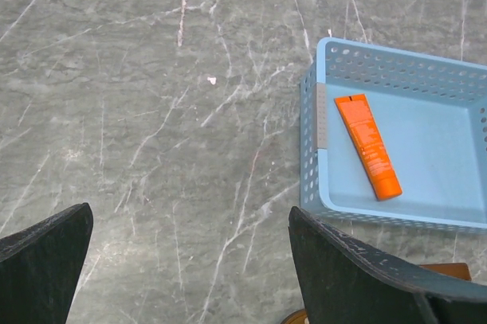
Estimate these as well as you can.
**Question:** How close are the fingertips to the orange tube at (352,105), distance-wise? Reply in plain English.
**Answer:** Straight-line range from the fingertips to the orange tube at (352,105): 40 centimetres.

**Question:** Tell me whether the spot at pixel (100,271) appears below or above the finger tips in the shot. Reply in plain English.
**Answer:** The spot at pixel (100,271) appears below the finger tips in the shot.

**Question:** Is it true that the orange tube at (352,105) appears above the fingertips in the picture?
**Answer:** Yes.

